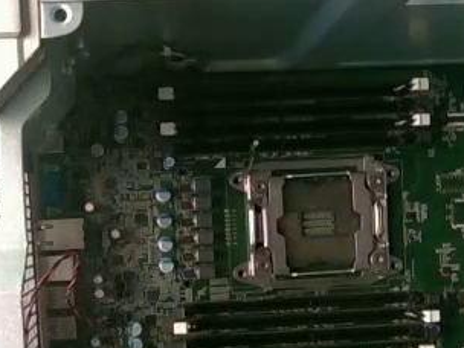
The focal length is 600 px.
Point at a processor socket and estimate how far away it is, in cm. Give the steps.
Location: (318, 211)
Edges: (247, 226), (387, 220)
Span in the image = sqrt((387 - 247)**2 + (226 - 220)**2) = 140 px
Actual span ~ 8.4 cm
Depth = focal length * actual span / span in the image = 600 * 8.4 / 140 = 36.0 cm
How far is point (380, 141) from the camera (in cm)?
35.9
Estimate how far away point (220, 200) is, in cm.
35.9
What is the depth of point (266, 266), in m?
0.356
